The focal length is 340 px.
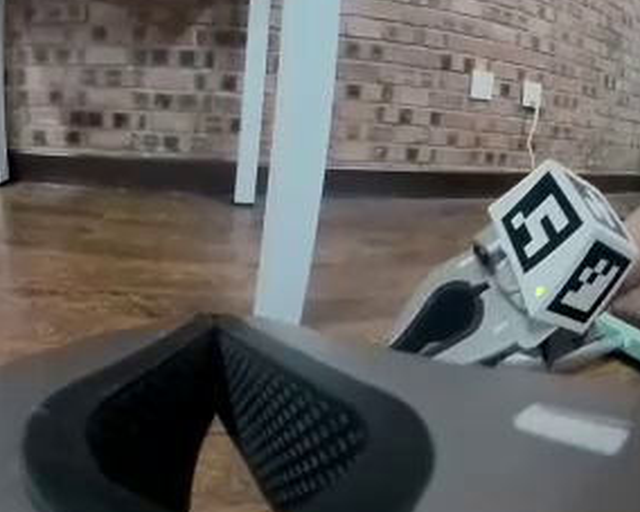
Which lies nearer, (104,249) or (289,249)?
(289,249)

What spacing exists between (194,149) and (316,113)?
644 millimetres

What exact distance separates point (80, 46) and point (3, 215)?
50.0 centimetres

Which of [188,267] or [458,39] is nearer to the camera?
[188,267]

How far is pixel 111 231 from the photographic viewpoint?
24.11 inches

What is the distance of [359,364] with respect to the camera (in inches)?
3.57

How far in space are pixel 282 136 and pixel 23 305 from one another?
42.3 centimetres

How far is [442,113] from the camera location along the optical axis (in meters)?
1.057

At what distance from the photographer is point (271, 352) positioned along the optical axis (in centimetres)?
9.3

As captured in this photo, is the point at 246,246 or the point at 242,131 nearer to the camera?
the point at 246,246

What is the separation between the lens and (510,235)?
244mm

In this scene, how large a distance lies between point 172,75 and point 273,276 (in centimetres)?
67.7

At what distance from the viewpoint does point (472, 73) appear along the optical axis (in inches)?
40.56

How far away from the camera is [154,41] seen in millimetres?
687

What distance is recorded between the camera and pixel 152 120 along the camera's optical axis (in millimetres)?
787

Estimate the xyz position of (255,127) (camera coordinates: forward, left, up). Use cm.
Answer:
(79.7, 15.1, 31.5)

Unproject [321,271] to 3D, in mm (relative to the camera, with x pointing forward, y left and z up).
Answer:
(642, -2, -28)

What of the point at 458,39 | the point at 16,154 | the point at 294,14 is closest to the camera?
the point at 294,14

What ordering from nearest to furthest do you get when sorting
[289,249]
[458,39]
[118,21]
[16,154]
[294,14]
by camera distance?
1. [294,14]
2. [289,249]
3. [118,21]
4. [16,154]
5. [458,39]

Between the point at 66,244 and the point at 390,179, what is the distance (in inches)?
36.32

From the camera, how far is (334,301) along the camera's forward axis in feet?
1.859

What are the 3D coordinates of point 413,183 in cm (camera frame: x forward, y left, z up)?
(112.7, -30.8, 22.1)

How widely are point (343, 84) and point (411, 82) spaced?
0.741 feet
